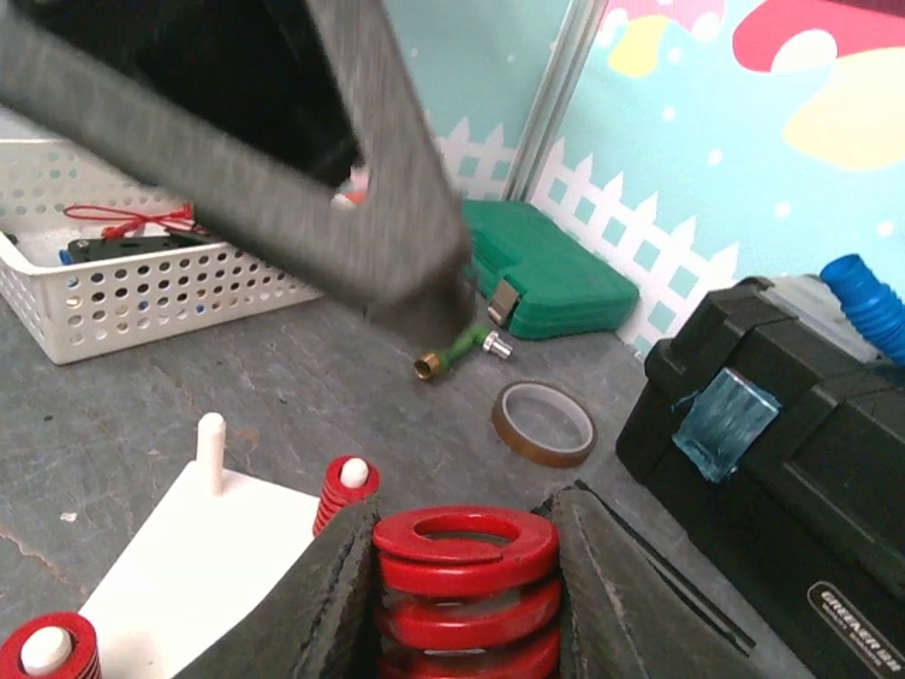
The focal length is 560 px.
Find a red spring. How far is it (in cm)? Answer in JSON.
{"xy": [473, 583], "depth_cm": 7.4}
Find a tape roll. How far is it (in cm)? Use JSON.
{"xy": [539, 451], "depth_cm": 45.1}
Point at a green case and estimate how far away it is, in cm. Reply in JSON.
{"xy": [547, 289], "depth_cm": 59.8}
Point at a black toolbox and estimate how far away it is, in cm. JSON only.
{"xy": [802, 526], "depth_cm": 35.3}
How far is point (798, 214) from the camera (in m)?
0.54
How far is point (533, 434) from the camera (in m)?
0.48
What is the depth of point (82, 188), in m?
0.52
